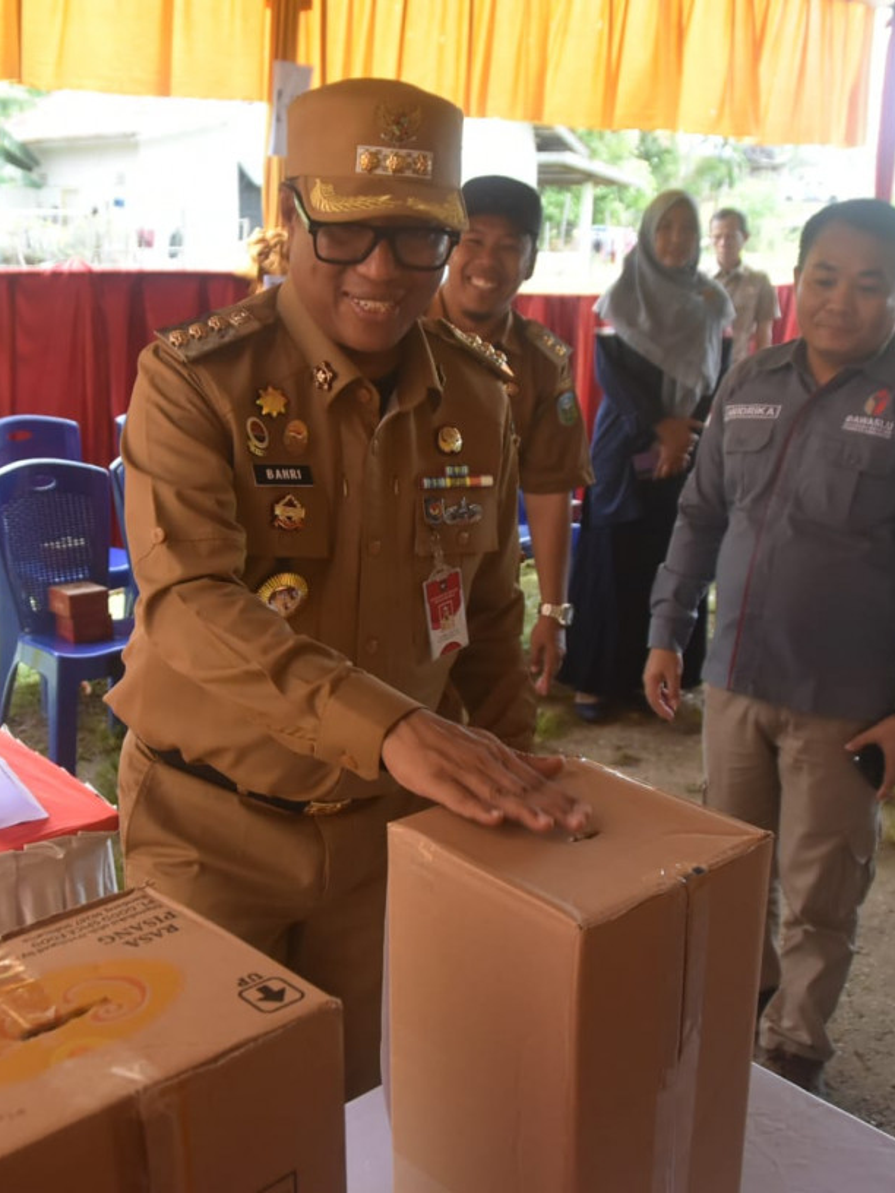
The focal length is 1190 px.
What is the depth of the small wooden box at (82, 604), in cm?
351.2
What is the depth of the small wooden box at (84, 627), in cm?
358.0
